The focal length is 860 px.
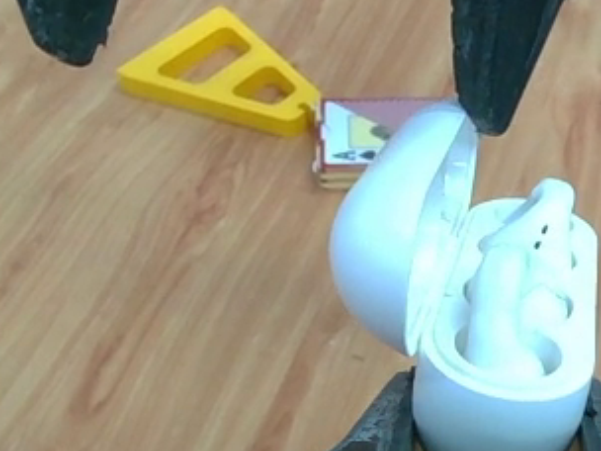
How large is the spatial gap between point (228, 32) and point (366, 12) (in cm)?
10.7

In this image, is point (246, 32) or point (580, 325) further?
point (246, 32)

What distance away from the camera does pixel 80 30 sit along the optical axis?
0.183 meters

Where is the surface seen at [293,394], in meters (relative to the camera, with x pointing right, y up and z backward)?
(-0.002, -0.087, -0.449)

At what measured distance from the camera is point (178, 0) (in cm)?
69.3

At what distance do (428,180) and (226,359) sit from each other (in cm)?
36.7

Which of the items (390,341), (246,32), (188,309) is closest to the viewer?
(390,341)

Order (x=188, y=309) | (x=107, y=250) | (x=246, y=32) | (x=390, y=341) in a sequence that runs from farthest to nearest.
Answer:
(x=246, y=32) → (x=107, y=250) → (x=188, y=309) → (x=390, y=341)

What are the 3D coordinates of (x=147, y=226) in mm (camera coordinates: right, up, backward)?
(-85, -2, -537)

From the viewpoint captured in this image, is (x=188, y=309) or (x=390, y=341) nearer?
(x=390, y=341)

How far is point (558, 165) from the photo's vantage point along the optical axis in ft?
1.787

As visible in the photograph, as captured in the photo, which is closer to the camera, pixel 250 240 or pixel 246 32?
pixel 250 240

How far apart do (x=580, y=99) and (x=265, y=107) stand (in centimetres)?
21.6

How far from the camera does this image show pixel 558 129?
56.8 centimetres

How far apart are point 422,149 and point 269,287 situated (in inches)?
15.02

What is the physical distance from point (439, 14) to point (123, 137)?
251 millimetres

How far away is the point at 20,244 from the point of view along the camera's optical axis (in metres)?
0.537

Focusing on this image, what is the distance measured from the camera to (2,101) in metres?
0.624

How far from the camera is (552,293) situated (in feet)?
0.386

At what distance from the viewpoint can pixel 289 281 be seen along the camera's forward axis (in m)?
0.499

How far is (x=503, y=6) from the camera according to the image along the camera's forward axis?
0.128 meters

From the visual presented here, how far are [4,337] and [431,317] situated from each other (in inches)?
16.53

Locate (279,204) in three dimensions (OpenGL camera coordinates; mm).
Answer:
(-10, 12, -540)
